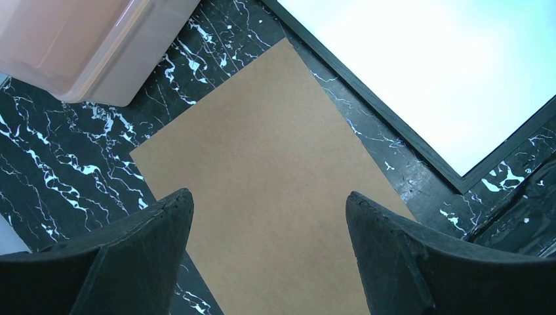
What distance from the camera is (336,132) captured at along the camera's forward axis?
0.40 m

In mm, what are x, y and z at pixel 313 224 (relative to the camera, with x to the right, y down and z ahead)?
(58, 90, 401)

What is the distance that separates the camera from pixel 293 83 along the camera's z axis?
16.19 inches

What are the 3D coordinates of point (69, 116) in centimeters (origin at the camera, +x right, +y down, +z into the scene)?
(-34.3, -7.4, 47.3)

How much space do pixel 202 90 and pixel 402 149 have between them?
304 millimetres

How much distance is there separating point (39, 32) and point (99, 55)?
2.57 inches

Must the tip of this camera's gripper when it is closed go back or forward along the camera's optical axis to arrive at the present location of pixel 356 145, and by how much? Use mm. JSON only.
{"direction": "forward", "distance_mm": 244}

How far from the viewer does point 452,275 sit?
0.200 ft

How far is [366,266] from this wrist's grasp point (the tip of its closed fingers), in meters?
0.06

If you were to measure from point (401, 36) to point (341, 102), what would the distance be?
4.70 inches

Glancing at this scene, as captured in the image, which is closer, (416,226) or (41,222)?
(416,226)

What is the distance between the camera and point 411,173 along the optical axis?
1.250 feet

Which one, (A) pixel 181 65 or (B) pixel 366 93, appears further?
(A) pixel 181 65

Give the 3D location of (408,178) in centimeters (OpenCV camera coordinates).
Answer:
(18.4, 2.5, 38.1)

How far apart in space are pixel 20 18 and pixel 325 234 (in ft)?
1.35

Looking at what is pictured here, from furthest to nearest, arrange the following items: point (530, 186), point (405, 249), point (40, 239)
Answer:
point (40, 239)
point (530, 186)
point (405, 249)

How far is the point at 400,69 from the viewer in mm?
380

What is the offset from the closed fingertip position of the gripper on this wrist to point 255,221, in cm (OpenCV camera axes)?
(-2.3, 7.1, 26.5)

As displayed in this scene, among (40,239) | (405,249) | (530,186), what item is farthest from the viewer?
(40,239)

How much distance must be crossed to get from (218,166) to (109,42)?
210 millimetres

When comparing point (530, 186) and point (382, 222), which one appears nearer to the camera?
point (382, 222)

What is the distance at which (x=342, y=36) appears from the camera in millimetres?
399

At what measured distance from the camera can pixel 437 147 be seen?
1.201 feet

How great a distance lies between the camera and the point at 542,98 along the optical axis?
0.35 metres

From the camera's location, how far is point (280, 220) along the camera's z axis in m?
0.41

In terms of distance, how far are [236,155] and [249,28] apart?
0.19 metres

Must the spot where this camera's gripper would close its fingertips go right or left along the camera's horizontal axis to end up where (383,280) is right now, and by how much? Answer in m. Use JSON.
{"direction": "right", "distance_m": 0.041}
